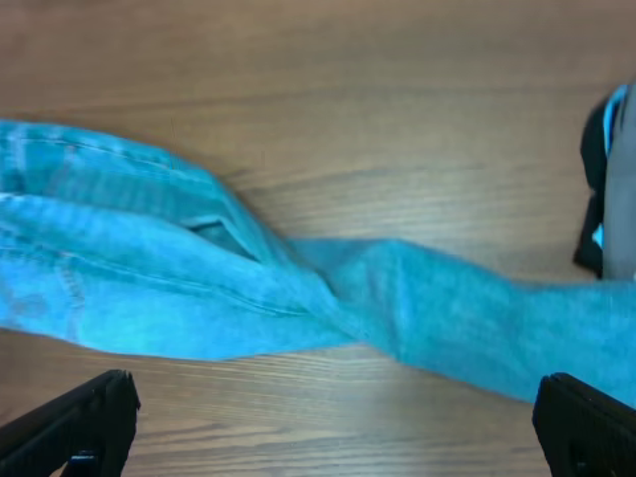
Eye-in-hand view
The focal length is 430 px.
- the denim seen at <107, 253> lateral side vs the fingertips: Left
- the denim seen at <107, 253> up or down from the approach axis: Down
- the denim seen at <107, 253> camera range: 44.4 centimeters
